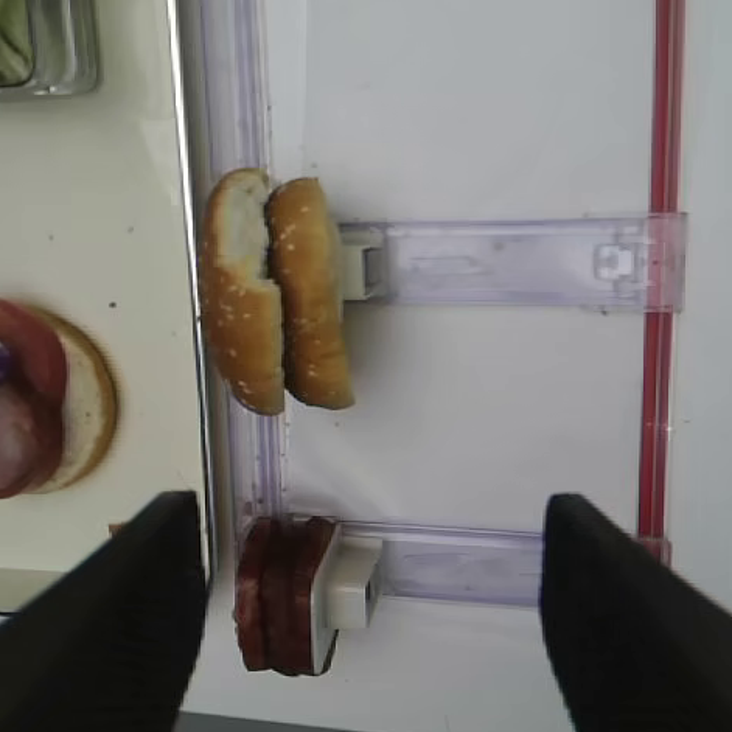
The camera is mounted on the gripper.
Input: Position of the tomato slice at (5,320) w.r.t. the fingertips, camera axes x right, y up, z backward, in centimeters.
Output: (-15.5, 4.2, -20.3)
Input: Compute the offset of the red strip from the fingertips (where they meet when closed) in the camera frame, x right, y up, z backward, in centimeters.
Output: (10.9, 13.7, -16.4)
